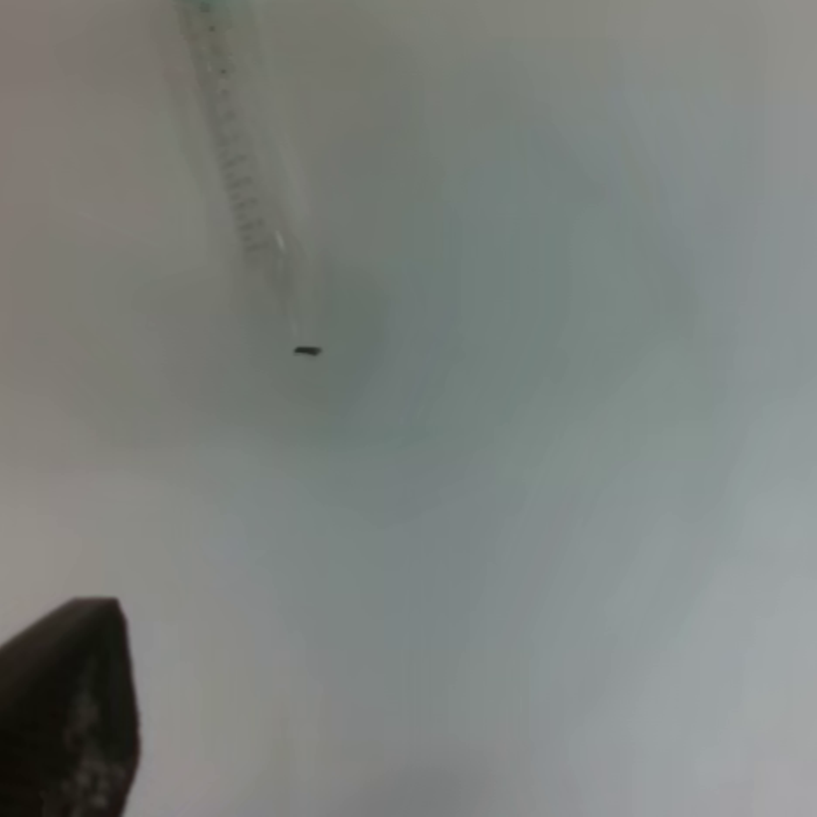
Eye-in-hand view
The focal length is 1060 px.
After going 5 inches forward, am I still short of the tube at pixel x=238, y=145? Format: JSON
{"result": true}

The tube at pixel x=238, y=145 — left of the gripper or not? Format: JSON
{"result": true}

